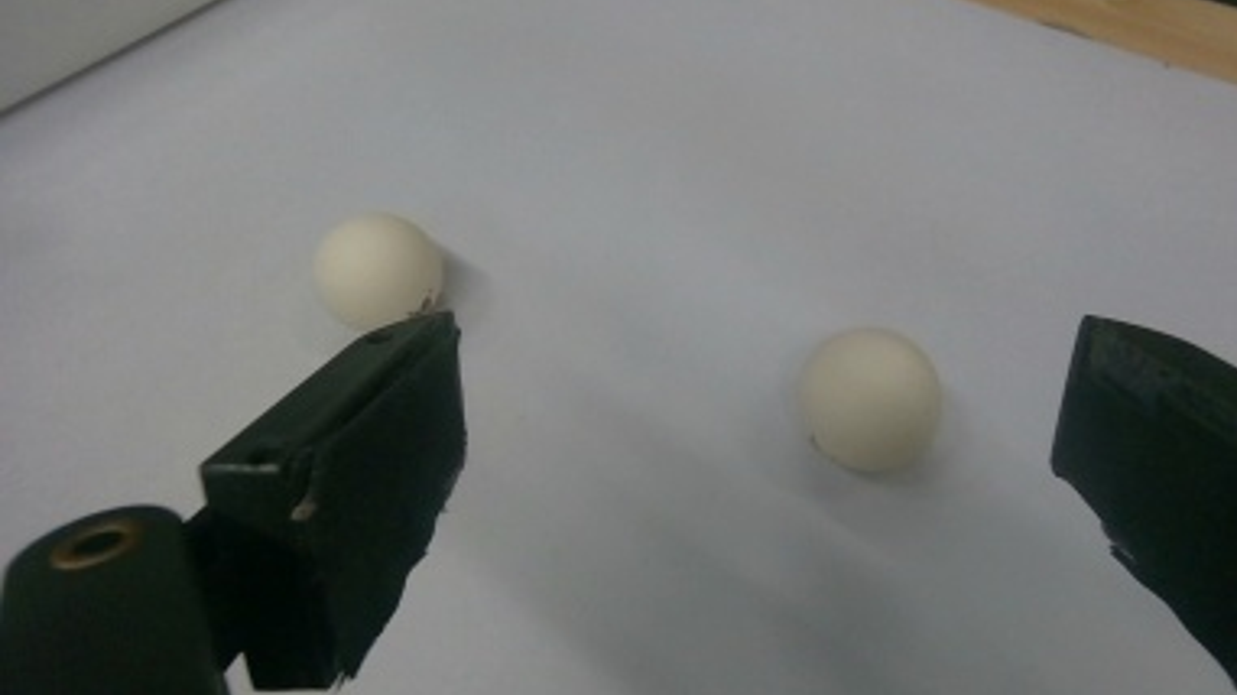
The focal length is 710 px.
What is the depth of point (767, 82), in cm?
31.5
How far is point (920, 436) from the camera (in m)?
0.19
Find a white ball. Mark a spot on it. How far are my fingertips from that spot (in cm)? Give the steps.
Where the fingertips would meet: pixel (743, 352), depth ≈ 11.2 cm
White ball: pixel (381, 261), depth ≈ 21.6 cm
Forward = object depth − fingertip depth = 21.6 − 11.2 = 10.4 cm
Right of the fingertips ≈ -10.3 cm
Down from the fingertips ≈ -2.2 cm
Total distance = √(forward² + right² + down²) = √(10.4² + (-10.3)² + (-2.2)²) = 14.8 cm
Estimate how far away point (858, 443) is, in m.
0.19
